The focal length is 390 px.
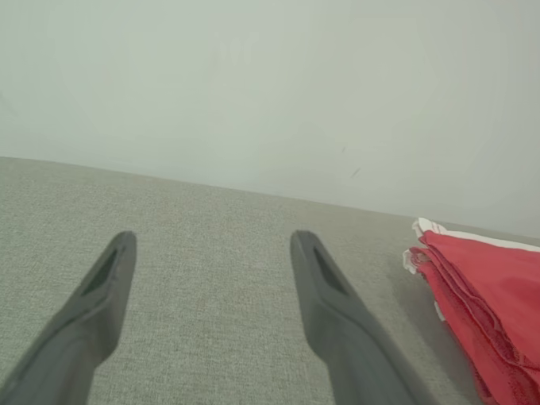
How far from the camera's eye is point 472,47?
0.643 meters

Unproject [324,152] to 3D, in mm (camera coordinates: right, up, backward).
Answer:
(90, 83, -682)

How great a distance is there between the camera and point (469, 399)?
261mm

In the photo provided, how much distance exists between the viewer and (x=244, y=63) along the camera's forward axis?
60.5 centimetres

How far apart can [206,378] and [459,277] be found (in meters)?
0.198

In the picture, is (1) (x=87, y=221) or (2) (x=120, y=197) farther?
(2) (x=120, y=197)

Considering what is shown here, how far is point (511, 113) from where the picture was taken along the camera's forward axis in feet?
2.284

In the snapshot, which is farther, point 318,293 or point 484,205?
point 484,205

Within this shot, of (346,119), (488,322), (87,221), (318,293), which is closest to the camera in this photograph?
(318,293)

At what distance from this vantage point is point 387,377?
0.067 m

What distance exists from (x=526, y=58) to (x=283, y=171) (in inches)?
16.16

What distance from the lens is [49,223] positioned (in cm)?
32.0

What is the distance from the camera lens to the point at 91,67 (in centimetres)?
57.2

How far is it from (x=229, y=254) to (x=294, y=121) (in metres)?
0.372

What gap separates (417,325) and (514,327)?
0.223 feet

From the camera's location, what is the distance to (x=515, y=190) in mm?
757

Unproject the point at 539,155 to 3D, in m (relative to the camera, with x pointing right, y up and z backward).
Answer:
(0.463, 0.080, -0.734)

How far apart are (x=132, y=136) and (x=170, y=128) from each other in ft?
0.218

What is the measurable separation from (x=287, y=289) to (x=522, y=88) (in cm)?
59.0

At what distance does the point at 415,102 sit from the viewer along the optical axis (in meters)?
0.667

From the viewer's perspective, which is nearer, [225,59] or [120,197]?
[120,197]

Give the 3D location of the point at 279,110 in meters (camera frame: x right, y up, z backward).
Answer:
(0.013, 0.148, -0.643)

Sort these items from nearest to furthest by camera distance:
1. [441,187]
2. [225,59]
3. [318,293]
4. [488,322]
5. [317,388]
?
[318,293], [317,388], [488,322], [225,59], [441,187]
